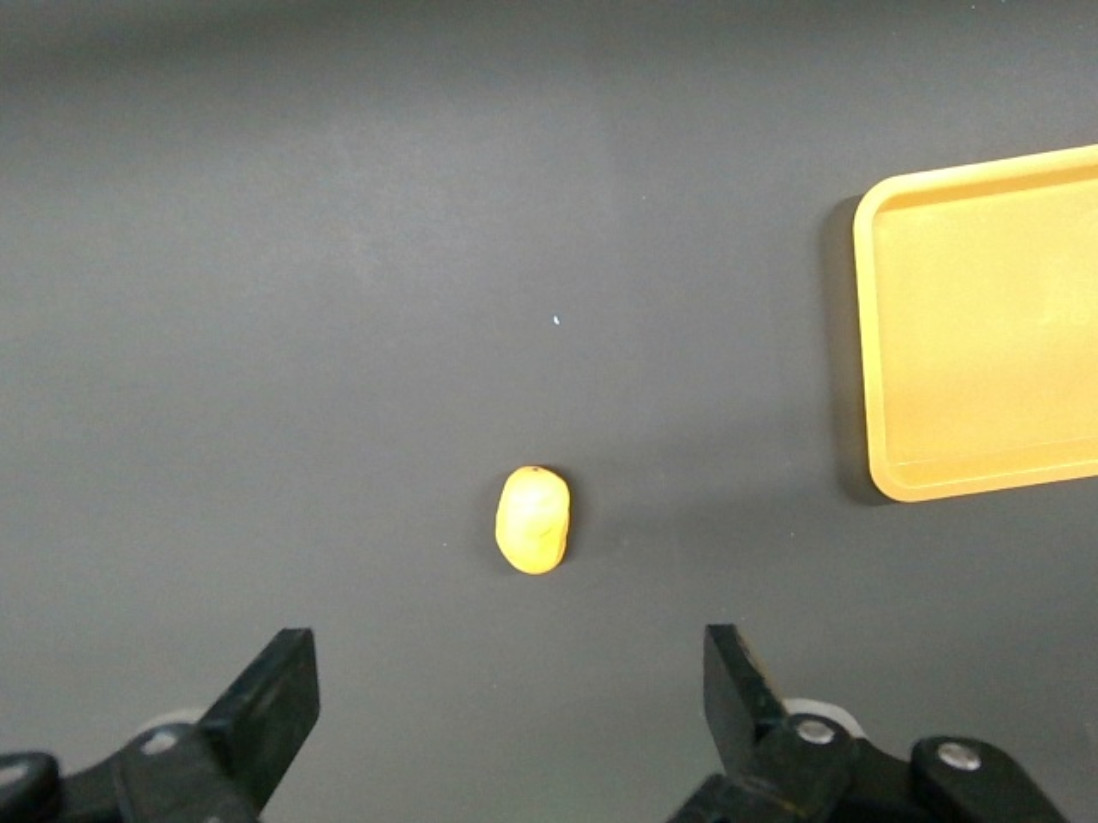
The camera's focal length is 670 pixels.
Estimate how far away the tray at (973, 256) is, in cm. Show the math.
Actual span ~ 26.4 cm
Edges: (974, 166), (995, 487)
Apparent span = sqrt((995 - 974)**2 + (487 - 166)**2) = 322 px
Depth = focal length * actual span / apparent span = 670 * 26.4 / 322 = 54.9 cm
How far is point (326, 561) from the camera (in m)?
0.60
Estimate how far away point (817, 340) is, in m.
0.56
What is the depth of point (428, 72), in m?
0.53
